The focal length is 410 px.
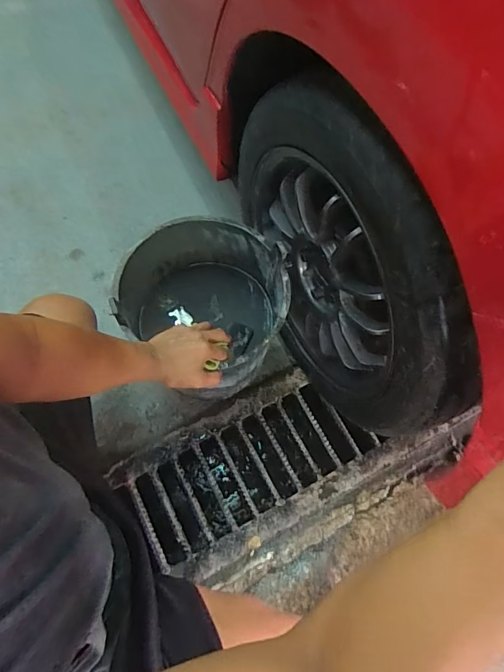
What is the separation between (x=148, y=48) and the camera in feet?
3.983

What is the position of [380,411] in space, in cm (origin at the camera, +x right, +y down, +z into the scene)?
(20.5, 12.1, 65.7)

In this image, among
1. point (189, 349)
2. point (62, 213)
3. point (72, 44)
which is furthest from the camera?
point (72, 44)

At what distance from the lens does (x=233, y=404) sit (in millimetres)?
934

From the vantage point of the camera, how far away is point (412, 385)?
0.529m

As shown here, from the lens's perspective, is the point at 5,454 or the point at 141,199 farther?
the point at 141,199

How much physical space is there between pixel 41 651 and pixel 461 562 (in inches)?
9.35

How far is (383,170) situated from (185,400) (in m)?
0.659

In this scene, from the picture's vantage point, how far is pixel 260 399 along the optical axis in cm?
93.2

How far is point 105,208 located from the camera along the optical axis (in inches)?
43.62

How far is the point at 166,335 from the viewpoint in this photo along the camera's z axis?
65.1 centimetres

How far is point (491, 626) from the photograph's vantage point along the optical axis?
8.81 inches

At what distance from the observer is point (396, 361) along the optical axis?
21.16 inches

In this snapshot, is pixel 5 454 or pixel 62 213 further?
pixel 62 213

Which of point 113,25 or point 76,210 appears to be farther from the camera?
point 113,25

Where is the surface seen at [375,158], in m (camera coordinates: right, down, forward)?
(0.138, -0.199, 0.461)

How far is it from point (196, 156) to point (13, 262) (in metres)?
0.563

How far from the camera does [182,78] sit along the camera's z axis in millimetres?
1103

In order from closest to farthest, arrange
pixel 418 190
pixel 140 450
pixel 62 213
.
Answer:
1. pixel 418 190
2. pixel 140 450
3. pixel 62 213

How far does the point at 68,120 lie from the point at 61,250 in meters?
0.534

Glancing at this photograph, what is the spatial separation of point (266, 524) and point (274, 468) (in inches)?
6.81

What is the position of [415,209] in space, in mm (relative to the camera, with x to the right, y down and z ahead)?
(175, -135, 440)

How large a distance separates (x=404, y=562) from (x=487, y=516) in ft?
0.191
